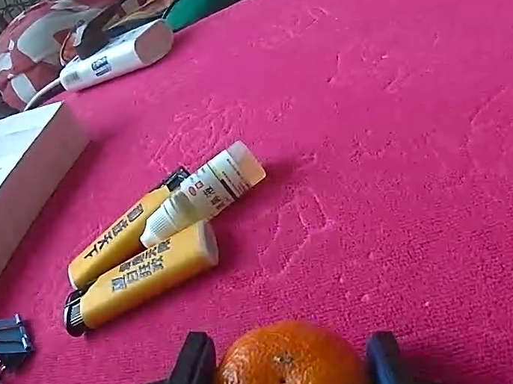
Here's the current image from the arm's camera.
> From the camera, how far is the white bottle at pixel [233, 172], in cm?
19.3 centimeters.
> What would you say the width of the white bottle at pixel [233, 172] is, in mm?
20 millimeters.
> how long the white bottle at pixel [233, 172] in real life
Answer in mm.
63 millimeters.
